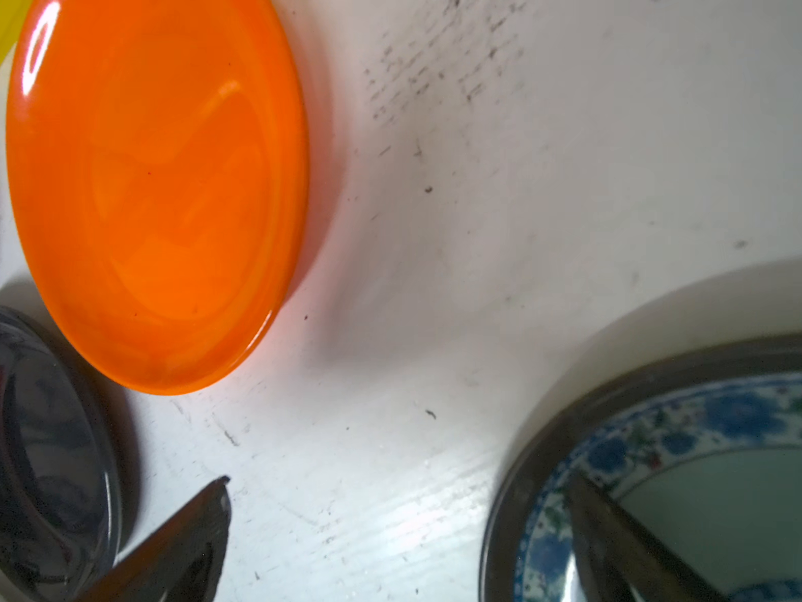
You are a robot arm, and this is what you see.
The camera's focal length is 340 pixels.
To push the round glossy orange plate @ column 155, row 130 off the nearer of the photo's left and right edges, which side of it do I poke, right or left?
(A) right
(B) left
(A) right

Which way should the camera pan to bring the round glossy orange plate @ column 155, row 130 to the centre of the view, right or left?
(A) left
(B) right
(A) left

